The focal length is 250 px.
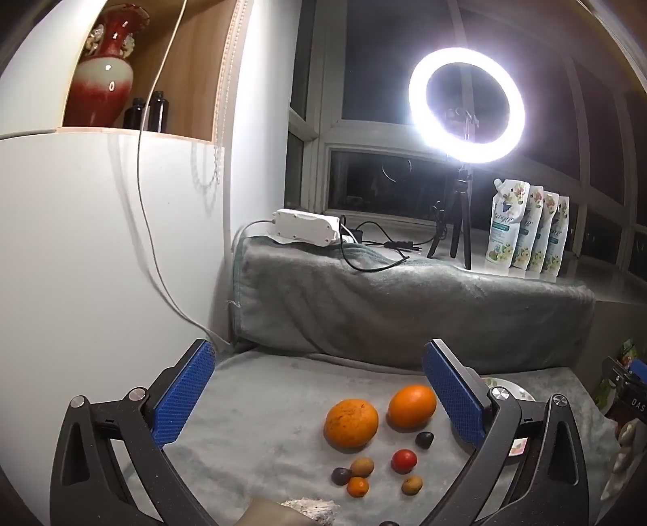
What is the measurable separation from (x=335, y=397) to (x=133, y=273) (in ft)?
1.146

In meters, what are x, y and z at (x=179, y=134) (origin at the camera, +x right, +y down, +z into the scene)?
(-0.275, -0.267, 0.383)

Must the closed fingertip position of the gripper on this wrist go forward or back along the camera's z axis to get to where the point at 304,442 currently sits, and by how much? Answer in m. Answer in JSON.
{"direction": "forward", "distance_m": 0.150}

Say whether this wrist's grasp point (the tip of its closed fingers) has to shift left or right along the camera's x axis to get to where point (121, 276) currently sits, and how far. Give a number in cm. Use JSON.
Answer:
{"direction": "left", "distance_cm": 22.7}

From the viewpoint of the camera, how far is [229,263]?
45.5 cm

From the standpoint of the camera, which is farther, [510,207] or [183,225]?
[510,207]

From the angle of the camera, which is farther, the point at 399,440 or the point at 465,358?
the point at 465,358

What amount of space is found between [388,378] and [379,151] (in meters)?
0.970

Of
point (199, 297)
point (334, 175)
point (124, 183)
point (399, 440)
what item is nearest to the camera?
point (124, 183)

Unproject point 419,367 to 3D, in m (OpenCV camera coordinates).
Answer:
(0.196, 0.193, 0.428)

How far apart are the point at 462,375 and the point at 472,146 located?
0.505 meters

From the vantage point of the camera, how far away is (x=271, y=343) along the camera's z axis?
0.453m

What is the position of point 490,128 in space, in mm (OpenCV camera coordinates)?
(354, -289, 360)

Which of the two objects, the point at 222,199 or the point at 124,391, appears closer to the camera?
the point at 124,391

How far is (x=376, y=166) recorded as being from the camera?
1.088 meters

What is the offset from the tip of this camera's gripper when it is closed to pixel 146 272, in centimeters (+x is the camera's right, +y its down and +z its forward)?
(-21.8, -3.1, 13.0)

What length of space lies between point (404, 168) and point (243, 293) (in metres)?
0.983

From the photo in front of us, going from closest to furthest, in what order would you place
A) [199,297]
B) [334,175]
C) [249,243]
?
[199,297]
[249,243]
[334,175]

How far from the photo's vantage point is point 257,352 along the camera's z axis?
456 millimetres

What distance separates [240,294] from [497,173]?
1.238m

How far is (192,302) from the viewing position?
0.365m

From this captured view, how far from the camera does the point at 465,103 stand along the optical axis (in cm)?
74.4

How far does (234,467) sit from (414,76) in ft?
2.360

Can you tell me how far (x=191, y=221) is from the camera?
0.342 metres

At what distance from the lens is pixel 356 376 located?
1.375 feet

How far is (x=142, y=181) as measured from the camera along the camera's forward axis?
0.231 meters

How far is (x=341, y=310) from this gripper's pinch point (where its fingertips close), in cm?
29.4
